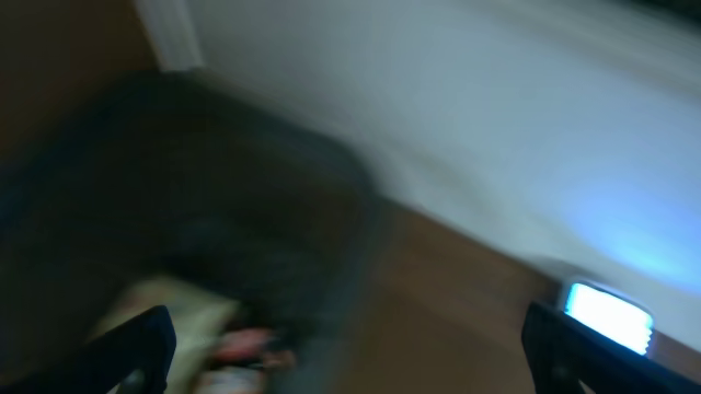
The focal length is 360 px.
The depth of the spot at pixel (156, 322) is 86 millimetres.
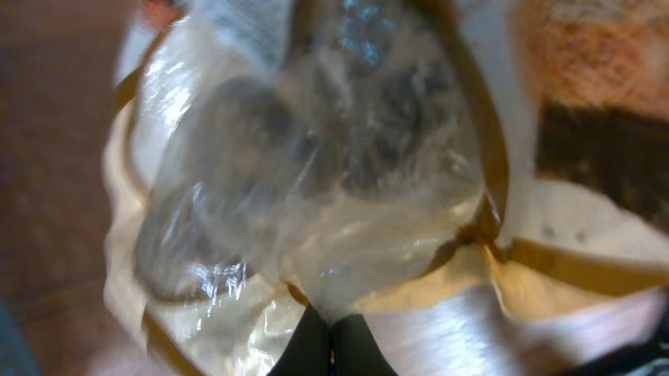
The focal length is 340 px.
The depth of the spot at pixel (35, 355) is 344 millimetres.
